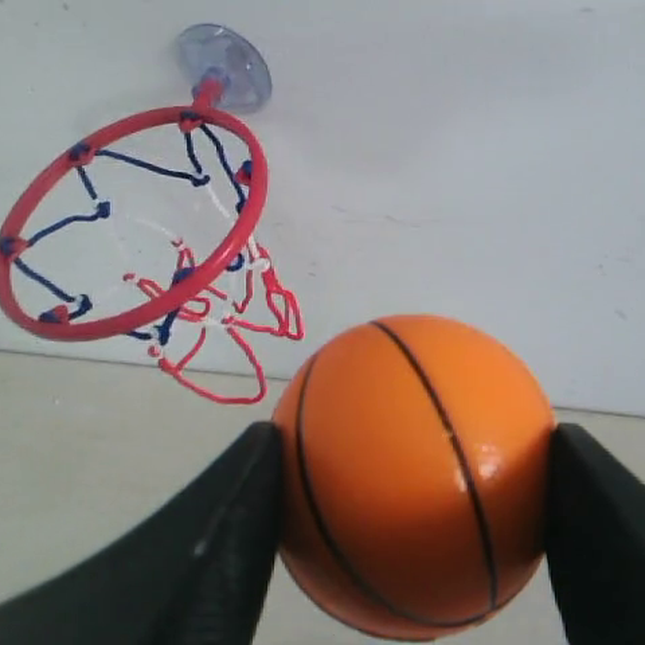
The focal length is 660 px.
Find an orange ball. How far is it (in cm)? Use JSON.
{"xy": [415, 426], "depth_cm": 10.6}
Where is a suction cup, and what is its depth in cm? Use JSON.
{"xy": [212, 53], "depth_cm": 25.2}
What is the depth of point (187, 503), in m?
0.087
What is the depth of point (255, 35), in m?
0.244
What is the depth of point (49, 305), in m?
0.442
